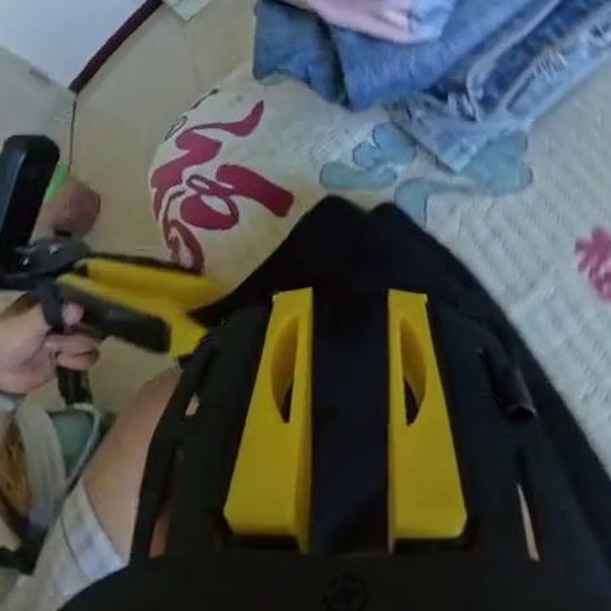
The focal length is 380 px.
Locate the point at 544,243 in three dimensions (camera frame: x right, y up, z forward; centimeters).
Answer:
(14.7, 3.9, 20.3)

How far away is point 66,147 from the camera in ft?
5.955

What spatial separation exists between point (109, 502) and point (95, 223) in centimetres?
144.1

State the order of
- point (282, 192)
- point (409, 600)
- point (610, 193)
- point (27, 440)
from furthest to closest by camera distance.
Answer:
point (27, 440)
point (282, 192)
point (610, 193)
point (409, 600)

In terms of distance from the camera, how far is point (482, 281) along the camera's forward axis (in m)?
0.220

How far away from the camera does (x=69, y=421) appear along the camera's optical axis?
82.0 cm

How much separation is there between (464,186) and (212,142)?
24.4 cm

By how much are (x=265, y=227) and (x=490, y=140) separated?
185mm

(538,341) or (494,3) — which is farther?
(538,341)

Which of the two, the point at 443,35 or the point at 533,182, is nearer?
the point at 443,35

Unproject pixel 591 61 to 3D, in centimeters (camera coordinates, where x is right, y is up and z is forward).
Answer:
(19.2, 17.2, 18.1)

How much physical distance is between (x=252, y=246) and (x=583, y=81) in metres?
0.289

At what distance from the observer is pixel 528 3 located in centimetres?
13.5

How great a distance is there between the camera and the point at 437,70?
15.5 cm

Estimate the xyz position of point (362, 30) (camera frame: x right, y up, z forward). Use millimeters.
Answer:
(24, 133, 154)

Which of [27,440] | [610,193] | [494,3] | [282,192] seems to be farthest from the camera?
[27,440]

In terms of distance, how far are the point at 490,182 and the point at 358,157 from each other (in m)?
0.106

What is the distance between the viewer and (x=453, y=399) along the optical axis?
0.077m

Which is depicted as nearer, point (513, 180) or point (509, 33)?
point (509, 33)

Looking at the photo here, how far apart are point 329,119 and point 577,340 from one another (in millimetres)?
258

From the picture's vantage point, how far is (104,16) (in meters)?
1.729

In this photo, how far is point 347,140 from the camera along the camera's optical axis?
0.292m

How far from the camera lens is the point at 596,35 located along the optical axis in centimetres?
16.6
